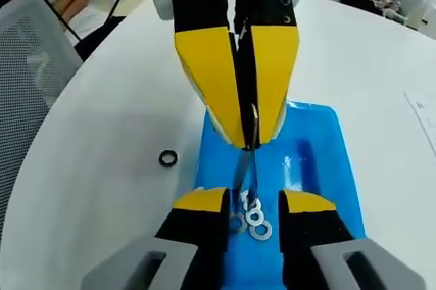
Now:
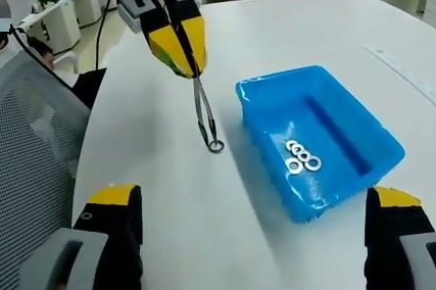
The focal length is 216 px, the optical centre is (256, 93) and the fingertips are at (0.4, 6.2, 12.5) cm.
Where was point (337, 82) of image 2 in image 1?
[342, 138]
